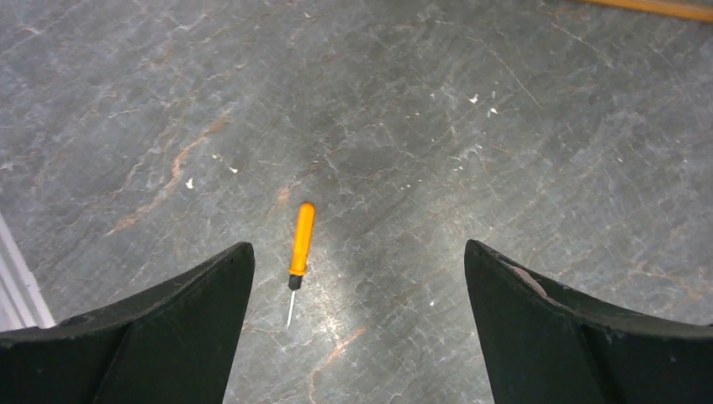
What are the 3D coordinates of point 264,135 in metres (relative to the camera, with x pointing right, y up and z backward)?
(-0.102, 0.071, -0.380)

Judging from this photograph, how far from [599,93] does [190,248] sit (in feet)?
1.569

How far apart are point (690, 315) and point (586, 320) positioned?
0.506m

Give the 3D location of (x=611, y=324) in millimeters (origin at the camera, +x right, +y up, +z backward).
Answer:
(46, -22, -67)

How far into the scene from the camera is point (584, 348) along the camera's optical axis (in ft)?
0.222

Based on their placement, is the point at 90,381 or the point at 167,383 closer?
the point at 90,381

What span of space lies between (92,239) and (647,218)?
0.610m

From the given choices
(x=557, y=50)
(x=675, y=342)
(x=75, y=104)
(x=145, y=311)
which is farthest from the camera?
(x=557, y=50)

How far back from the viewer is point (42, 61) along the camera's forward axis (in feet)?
1.181

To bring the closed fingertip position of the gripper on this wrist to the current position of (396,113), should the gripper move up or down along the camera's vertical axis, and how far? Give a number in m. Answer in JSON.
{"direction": "up", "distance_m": 0.115}

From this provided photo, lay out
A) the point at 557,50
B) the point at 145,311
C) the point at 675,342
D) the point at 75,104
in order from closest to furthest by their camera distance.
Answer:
the point at 675,342, the point at 145,311, the point at 75,104, the point at 557,50

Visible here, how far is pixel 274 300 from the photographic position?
38.9cm

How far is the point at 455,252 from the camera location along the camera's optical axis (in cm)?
40.1

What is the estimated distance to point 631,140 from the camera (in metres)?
0.409

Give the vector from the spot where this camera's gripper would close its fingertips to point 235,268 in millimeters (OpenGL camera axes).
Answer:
(-42, -4, 23)

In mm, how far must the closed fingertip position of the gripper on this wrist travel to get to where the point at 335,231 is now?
243

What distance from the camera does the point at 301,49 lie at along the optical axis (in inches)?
14.90

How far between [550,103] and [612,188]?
121 millimetres

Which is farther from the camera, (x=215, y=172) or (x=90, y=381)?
(x=215, y=172)

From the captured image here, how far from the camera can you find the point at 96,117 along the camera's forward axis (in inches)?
14.42

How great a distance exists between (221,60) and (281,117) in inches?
3.30

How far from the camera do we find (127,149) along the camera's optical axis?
37.0 cm

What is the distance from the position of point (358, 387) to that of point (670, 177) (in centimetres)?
42.9

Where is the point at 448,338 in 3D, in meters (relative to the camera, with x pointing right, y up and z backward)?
(0.096, -0.151, -0.405)

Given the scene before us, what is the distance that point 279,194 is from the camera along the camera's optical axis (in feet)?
1.260

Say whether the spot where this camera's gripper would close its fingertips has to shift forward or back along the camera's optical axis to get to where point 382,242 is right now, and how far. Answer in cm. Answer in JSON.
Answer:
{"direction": "forward", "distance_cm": 24.5}

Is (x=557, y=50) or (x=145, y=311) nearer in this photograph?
(x=145, y=311)
